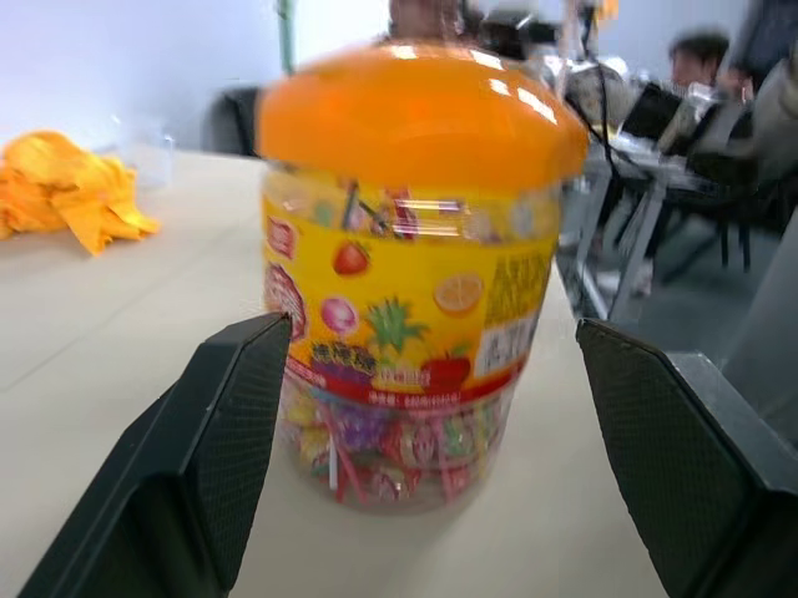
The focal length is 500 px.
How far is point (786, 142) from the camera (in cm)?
38.2
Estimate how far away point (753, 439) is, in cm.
6.1
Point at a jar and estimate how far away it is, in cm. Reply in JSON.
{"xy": [418, 249], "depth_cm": 15.0}
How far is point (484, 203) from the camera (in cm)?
15.2
